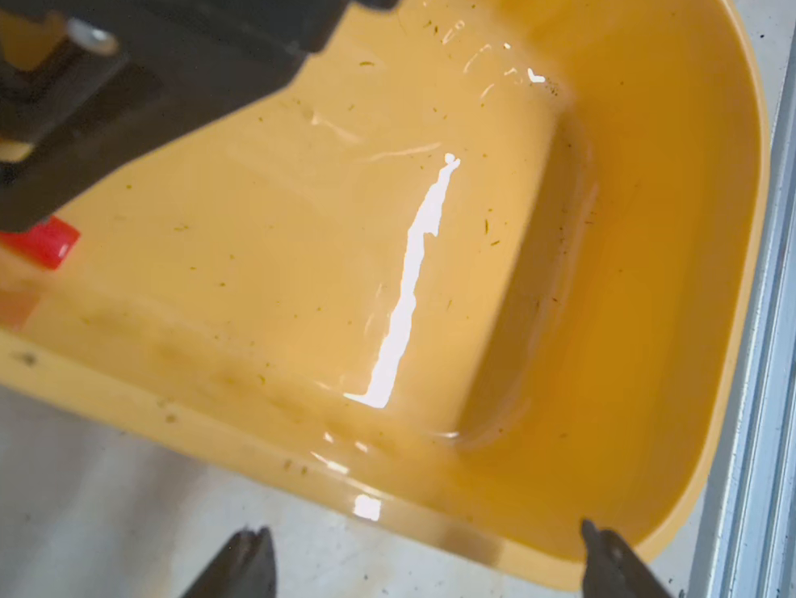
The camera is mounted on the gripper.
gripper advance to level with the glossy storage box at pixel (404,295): 76 millimeters
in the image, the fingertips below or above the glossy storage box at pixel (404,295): below
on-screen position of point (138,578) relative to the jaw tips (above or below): below
